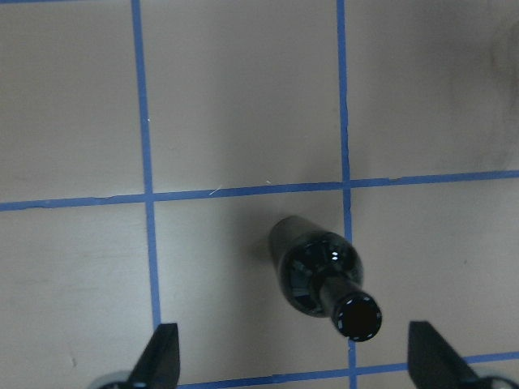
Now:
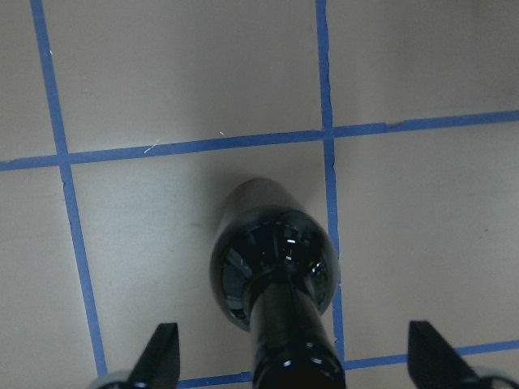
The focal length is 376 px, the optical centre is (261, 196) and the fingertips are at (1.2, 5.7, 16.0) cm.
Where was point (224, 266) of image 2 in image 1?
[291, 271]
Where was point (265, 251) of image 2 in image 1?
[318, 259]
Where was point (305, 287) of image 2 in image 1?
[348, 278]
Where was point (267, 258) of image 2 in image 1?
[320, 262]
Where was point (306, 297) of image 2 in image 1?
[350, 281]
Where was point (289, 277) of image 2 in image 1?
[337, 272]
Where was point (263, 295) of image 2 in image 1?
[325, 282]
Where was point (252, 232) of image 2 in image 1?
[307, 248]
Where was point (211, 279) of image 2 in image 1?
[280, 281]
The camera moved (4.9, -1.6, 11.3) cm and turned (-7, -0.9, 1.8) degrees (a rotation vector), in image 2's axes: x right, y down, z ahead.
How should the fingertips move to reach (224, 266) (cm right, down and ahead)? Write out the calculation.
Match in image 1: (291, 271)
Lens distortion: small
With the camera's turn undone = (291, 271) rotated by (7, 0.9, -1.8) degrees = (298, 223)
Shift in x = 298 − 224 = 74 px
Pixels from centre = 298 − 261 = 37 px
Depth = (focal length × move right − pixels from centre × move ahead) ÷ shift = (376 × 4.9 − 37 × 11.3) ÷ 74 = (1842.4 − 418.1) ÷ 74 = 1424.3 ÷ 74 = 19.2 cm
Right of the camera = (x − centre x) × depth ÷ focal length = (224 − 261) × 19.2 ÷ 376 = -1.9 cm
Down from the camera = (y − centre y) × depth ÷ focal length = (266 − 196) × 19.2 ÷ 376 = 3.6 cm
Offset = (right, down, depth) − fingertips = (-1.9, 3.6, 19.2) − (1.2, 5.7, 16.0) = (-3.1, -2.1, 3.2) cm
Is that point where the fingertips would close? no
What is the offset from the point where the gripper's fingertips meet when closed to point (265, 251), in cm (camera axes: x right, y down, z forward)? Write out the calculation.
Match in image 1: (318, 259)
Lens distortion: small
With the camera's turn undone = (318, 259) rotated by (7, 0.9, -1.8) degrees = (325, 211)
Shift in x = 325 − 265 = 60 px
Pixels from centre = 325 − 261 = 64 px
Depth = (focal length × move right − pixels from centre × move ahead) ÷ shift = (376 × 4.9 − 64 × 11.3) ÷ 60 = (1842.4 − 723.2) ÷ 60 = 1119.2 ÷ 60 = 18.7 cm
Right of the camera = (x − centre x) × depth ÷ focal length = (265 − 261) × 18.7 ÷ 376 = 0.2 cm
Down from the camera = (y − centre y) × depth ÷ focal length = (251 − 196) × 18.7 ÷ 376 = 2.7 cm
Offset = (right, down, depth) − fingertips = (0.2, 2.7, 18.7) − (1.2, 5.7, 16.0) = (-1.0, -3.0, 2.7) cm
Is that point where the fingertips would close? no
